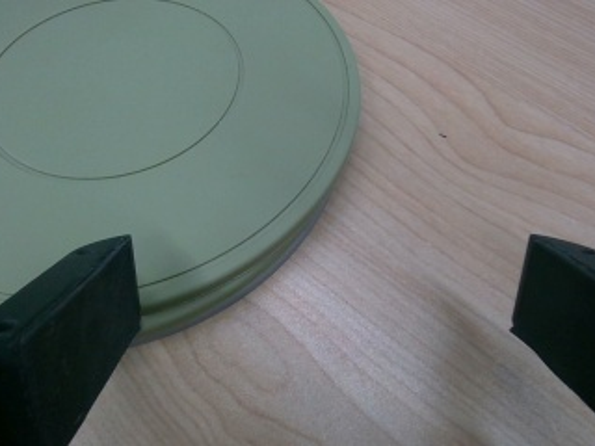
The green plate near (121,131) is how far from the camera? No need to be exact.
12 cm

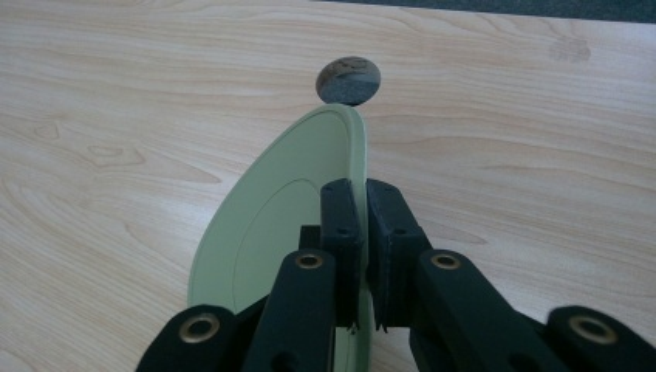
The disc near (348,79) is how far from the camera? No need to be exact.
27 cm

